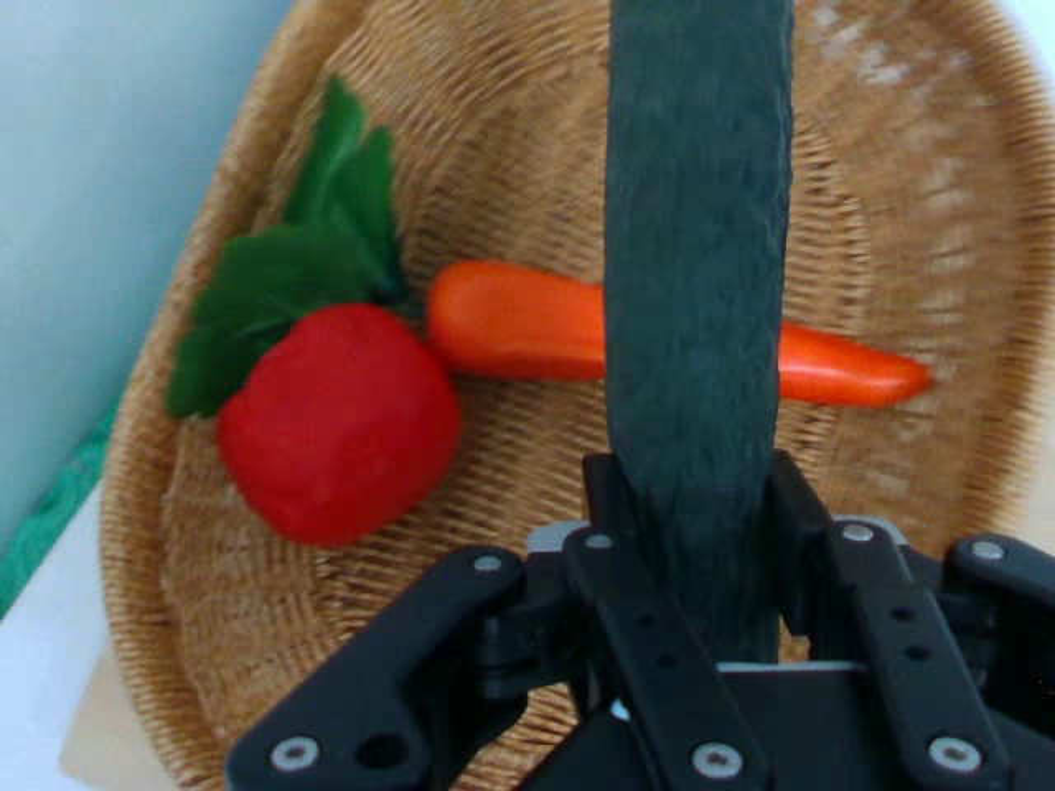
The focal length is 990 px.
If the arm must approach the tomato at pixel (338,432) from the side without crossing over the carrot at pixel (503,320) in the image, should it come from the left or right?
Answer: Left
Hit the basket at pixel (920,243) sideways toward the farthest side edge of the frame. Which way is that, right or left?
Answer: Left
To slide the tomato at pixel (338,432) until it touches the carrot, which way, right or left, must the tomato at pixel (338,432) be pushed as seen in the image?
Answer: Right
